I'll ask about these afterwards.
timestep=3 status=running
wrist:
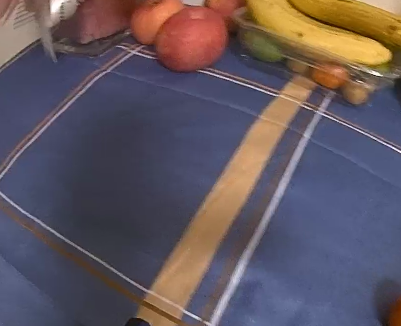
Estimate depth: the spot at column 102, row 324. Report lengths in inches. 6.6
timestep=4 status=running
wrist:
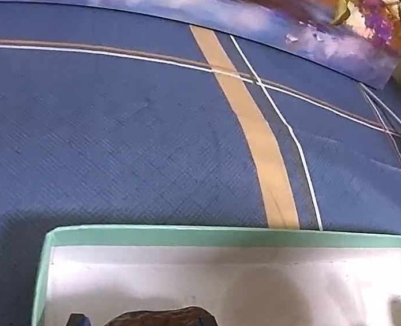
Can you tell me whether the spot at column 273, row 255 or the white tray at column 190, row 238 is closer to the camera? white tray at column 190, row 238
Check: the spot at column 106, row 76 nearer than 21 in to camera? yep
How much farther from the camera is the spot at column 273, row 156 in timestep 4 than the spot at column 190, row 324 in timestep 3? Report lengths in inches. 2.7
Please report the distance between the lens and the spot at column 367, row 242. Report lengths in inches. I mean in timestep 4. 8.1
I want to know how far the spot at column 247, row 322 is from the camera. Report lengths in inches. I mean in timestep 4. 6.3
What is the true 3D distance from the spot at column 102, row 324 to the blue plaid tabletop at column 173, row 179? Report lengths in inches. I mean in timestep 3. 4.6
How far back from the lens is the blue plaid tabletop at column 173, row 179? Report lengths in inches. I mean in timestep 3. 9.3
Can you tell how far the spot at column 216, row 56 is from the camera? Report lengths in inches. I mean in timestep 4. 11.5
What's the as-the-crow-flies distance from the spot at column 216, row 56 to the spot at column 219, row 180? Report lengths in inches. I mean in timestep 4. 5.3
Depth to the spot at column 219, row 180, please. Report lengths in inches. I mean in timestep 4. 8.0
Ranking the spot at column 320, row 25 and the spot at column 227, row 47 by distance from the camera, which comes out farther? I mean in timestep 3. spot at column 227, row 47
